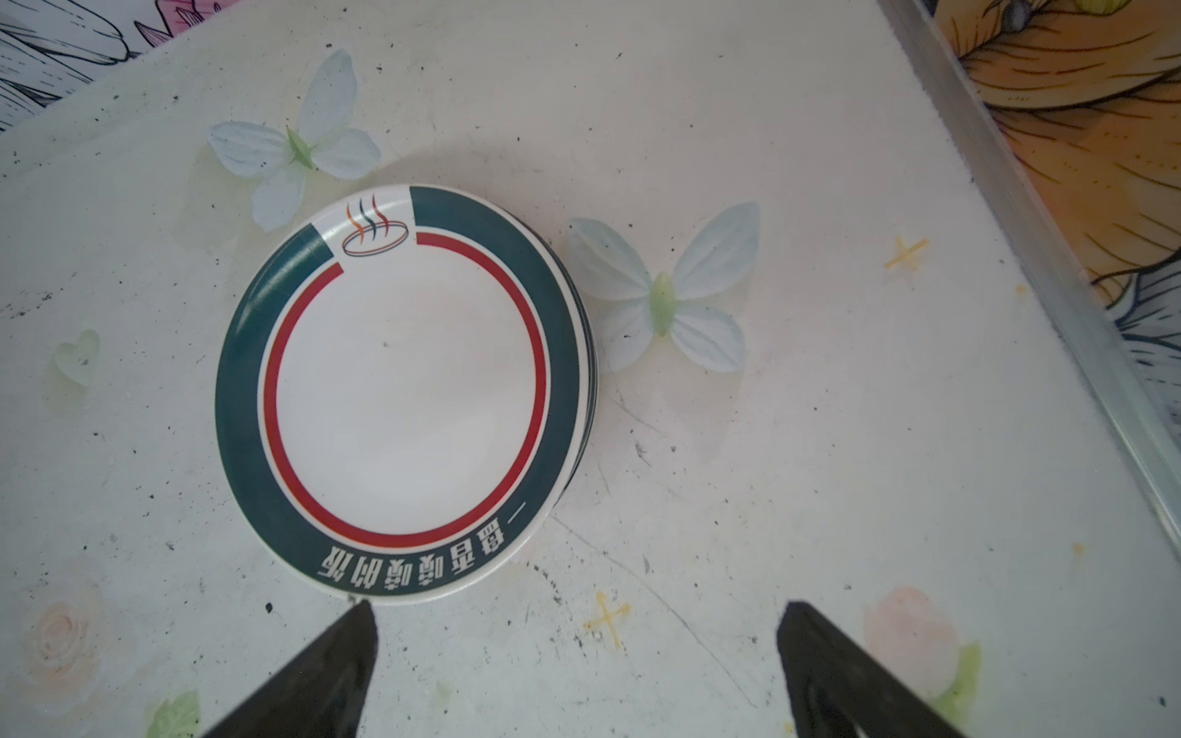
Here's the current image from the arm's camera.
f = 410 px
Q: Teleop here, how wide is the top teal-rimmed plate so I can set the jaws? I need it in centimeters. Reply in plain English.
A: roughly 18.1 cm
